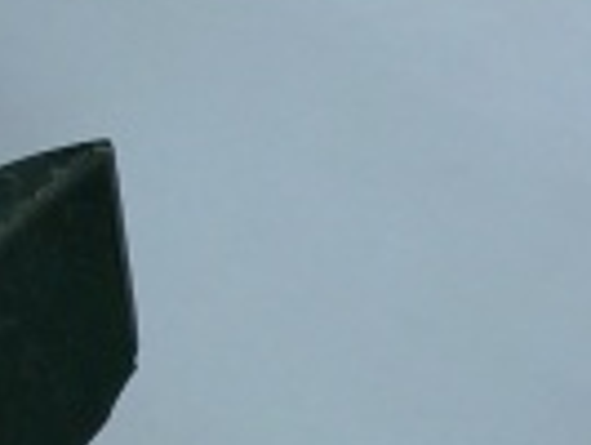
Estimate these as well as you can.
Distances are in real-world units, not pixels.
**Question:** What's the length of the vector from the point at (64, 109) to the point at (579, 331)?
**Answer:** Approximately 8.9 inches

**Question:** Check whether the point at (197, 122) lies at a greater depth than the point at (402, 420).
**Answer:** Yep

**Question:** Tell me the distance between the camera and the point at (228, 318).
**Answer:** Approximately 12.6 inches

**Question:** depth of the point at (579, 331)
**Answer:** Approximately 11.4 inches

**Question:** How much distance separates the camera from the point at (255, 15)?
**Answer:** Approximately 17.2 inches

